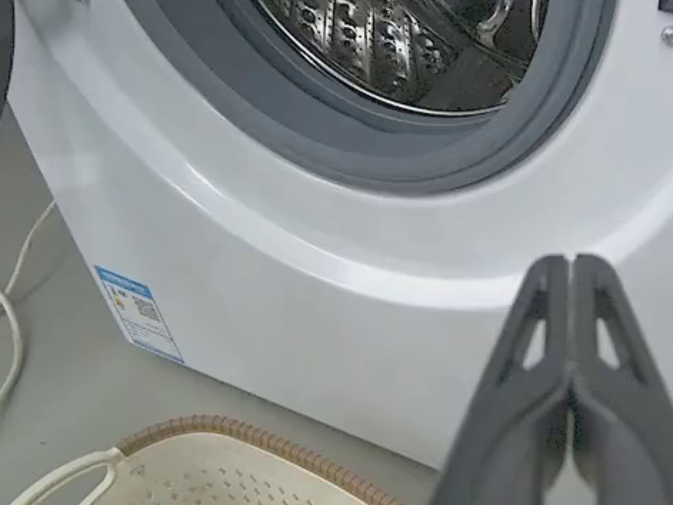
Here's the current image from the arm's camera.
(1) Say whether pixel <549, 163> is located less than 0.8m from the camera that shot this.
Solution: Yes
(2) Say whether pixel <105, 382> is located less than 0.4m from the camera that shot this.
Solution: No
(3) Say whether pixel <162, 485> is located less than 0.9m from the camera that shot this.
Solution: Yes
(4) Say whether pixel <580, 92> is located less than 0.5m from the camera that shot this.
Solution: Yes
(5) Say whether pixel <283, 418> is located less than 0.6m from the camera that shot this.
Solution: No
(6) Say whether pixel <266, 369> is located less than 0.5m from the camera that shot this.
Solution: No
